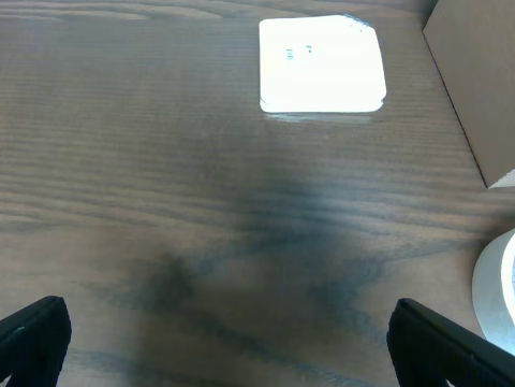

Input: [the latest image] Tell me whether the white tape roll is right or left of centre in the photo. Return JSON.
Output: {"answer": "right"}
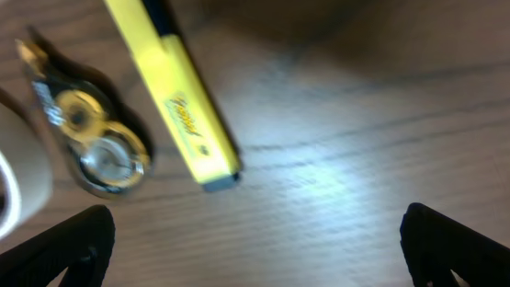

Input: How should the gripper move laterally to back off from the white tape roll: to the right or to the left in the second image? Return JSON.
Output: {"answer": "right"}
